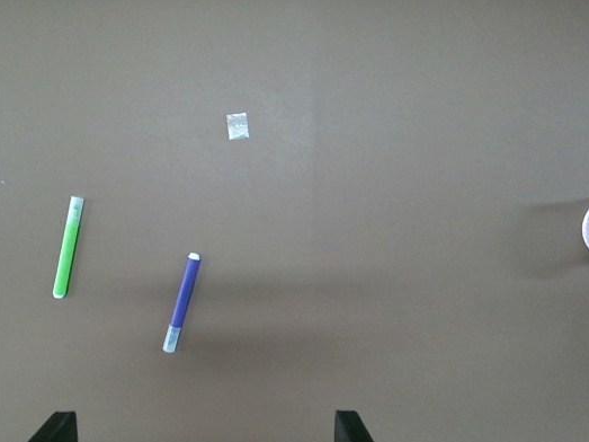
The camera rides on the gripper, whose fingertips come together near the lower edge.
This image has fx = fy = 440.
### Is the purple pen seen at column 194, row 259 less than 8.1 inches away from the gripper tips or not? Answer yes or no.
no

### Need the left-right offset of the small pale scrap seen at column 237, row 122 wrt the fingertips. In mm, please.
right: 13 millimeters

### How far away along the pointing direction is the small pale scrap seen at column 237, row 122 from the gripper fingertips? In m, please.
roughly 0.379 meters

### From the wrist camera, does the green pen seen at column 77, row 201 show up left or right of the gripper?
left

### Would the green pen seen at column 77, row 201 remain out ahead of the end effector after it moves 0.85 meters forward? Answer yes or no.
no

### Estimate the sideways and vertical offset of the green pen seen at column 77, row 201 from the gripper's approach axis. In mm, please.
left: 186 millimeters; up: 97 millimeters

